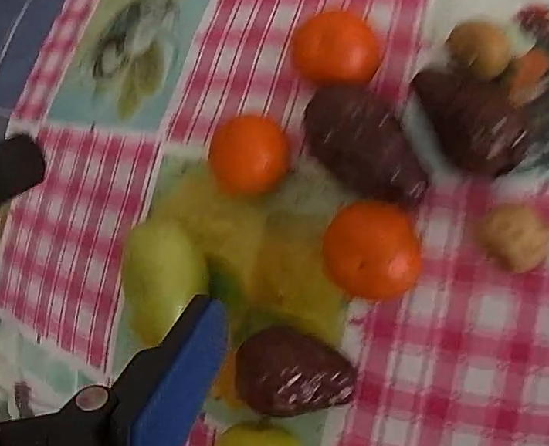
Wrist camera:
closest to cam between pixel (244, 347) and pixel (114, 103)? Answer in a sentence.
Between pixel (244, 347) and pixel (114, 103), the one more in the foreground is pixel (244, 347).

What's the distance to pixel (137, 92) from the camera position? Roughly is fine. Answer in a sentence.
The camera's distance to pixel (137, 92) comes out to 0.26 meters.

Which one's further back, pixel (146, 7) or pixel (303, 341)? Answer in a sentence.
Of pixel (146, 7) and pixel (303, 341), the more remote from the camera is pixel (146, 7).

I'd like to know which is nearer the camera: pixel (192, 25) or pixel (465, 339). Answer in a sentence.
Between pixel (192, 25) and pixel (465, 339), the one that comes first in depth is pixel (465, 339).

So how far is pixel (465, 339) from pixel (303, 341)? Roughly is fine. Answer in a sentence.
From pixel (465, 339) to pixel (303, 341) it is 0.06 meters.

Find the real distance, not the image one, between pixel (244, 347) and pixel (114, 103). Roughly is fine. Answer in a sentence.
The distance from pixel (244, 347) to pixel (114, 103) is 0.17 meters.

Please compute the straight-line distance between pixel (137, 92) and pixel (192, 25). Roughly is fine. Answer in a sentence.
The distance of pixel (137, 92) from pixel (192, 25) is about 0.05 meters.

